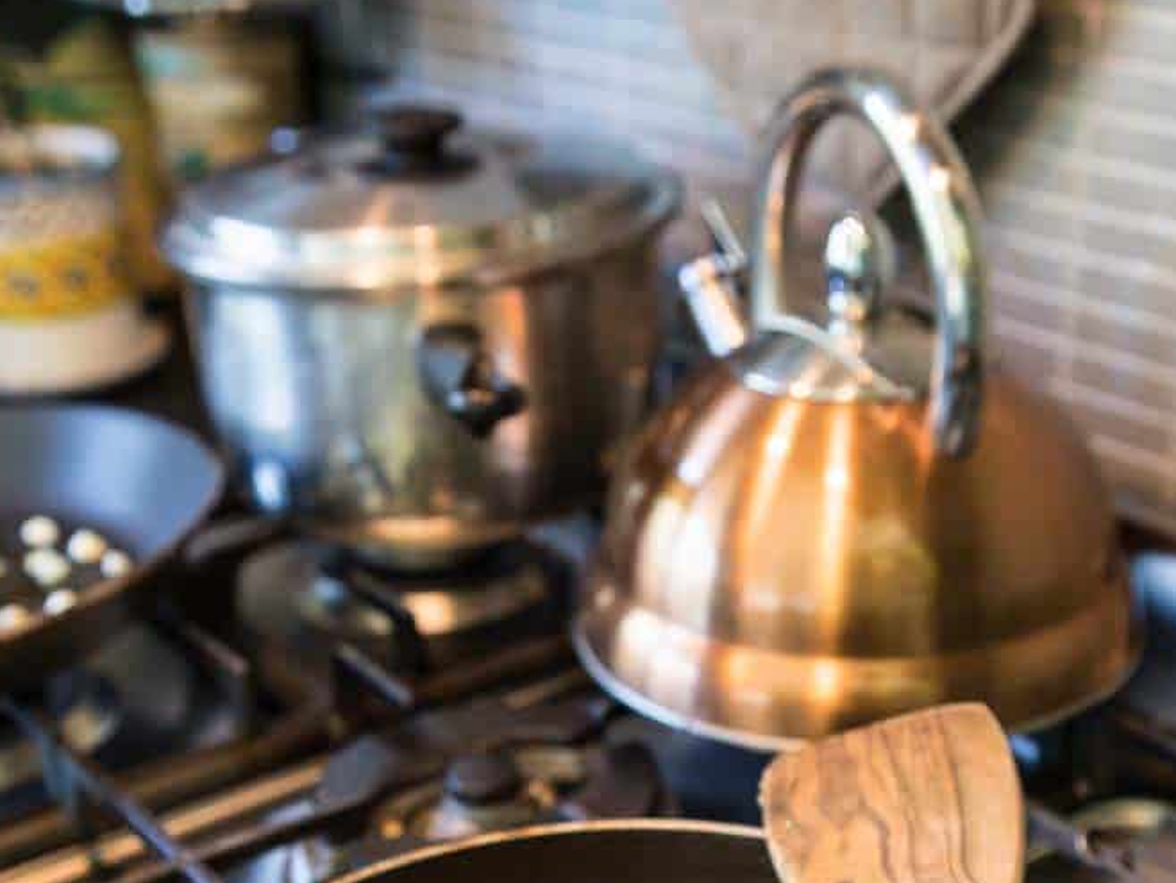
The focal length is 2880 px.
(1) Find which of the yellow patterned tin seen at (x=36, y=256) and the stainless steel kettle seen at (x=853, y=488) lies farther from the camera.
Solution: the yellow patterned tin
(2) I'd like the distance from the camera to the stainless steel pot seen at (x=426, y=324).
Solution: ~113.6 centimeters
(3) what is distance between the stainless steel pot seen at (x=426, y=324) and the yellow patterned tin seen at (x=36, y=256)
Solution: ~39.3 centimeters
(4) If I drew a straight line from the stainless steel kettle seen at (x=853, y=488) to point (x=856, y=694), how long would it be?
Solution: ~7.3 centimeters
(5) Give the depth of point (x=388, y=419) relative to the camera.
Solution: ~116.4 centimeters
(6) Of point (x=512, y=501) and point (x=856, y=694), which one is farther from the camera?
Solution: point (x=512, y=501)
